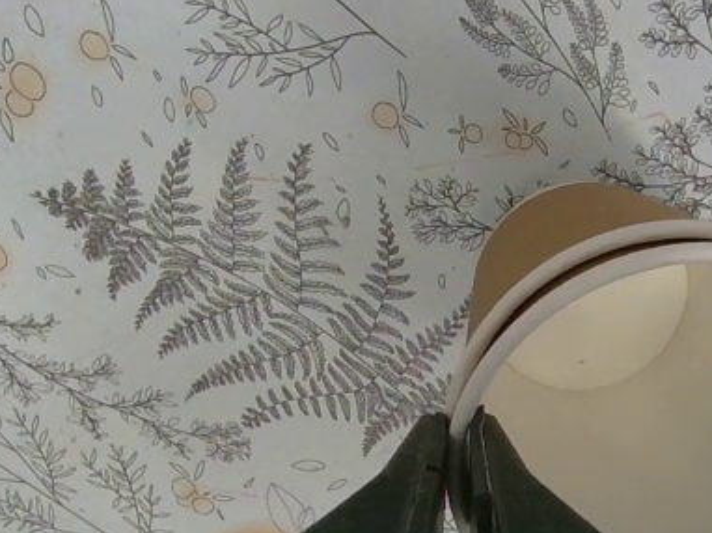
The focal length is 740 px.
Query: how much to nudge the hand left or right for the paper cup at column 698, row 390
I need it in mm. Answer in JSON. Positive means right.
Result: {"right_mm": 66}
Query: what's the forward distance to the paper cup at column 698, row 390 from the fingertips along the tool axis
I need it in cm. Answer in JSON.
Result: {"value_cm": 3.8}
